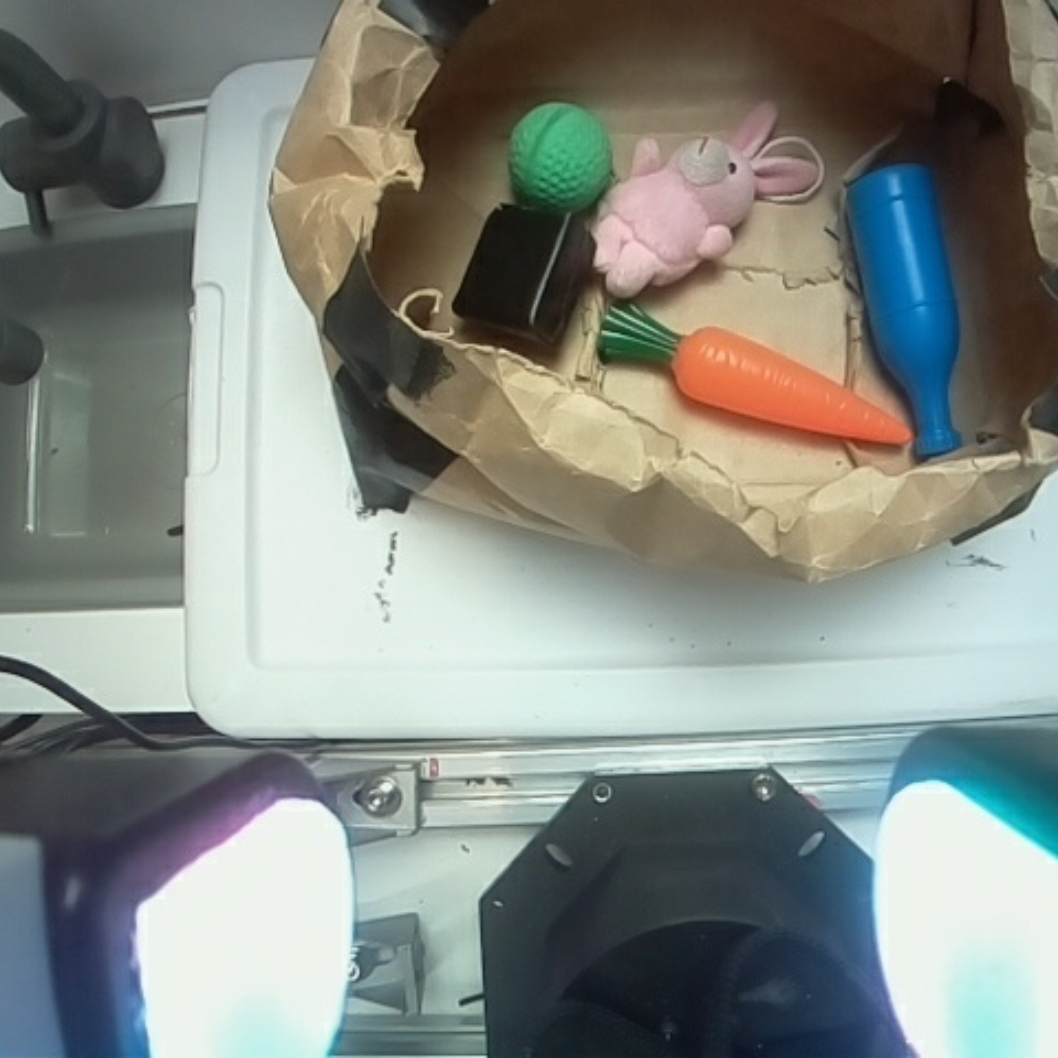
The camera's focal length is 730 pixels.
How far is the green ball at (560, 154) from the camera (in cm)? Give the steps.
Physical span ≈ 3.9 cm
Opposite edges: (560, 104), (560, 210)
Span in the image = 210 - 104 = 106 px
Distance from the camera = focal length * physical span / span in the image = 730 * 3.9 / 106 = 26.9 cm
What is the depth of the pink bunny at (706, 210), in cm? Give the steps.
Physical span ≈ 4.2 cm
Opposite edges: (675, 152), (727, 249)
Span in the image = sqrt((727 - 675)^2 + (249 - 152)^2) = 110 px
Distance from the camera = focal length * physical span / span in the image = 730 * 4.2 / 110 = 27.9 cm
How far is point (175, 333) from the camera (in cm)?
31.8
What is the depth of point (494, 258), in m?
0.275
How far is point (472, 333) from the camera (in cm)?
29.2
